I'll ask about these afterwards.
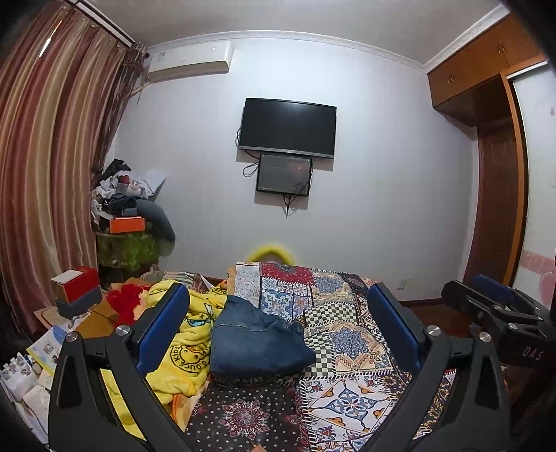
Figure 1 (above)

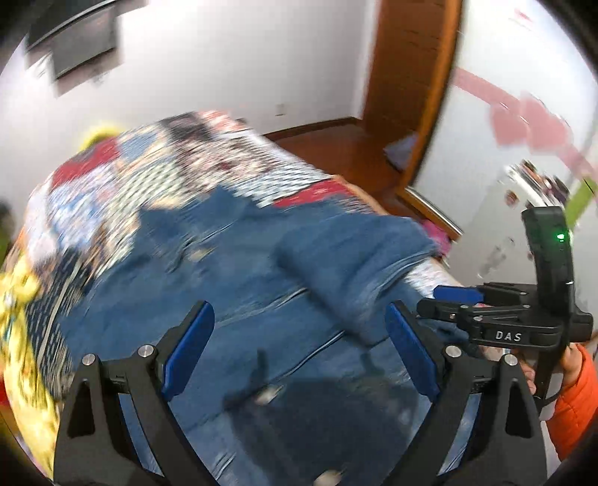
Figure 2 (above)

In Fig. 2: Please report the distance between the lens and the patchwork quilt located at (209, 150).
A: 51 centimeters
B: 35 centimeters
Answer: A: 51 centimeters
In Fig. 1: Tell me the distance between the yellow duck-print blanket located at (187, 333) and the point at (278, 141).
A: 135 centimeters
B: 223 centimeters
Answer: A: 135 centimeters
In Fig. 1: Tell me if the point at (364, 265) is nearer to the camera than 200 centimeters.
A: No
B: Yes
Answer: B: Yes
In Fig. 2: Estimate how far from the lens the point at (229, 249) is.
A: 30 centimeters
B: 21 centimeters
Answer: A: 30 centimeters
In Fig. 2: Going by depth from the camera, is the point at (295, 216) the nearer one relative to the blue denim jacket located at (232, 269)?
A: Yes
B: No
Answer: B: No
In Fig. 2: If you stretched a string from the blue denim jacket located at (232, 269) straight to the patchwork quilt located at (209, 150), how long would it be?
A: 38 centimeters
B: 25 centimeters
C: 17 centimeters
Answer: A: 38 centimeters
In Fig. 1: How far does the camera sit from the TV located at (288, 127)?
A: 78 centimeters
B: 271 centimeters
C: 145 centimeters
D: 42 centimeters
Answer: C: 145 centimeters
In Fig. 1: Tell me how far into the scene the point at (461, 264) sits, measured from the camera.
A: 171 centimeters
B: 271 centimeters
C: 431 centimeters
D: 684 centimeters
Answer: A: 171 centimeters
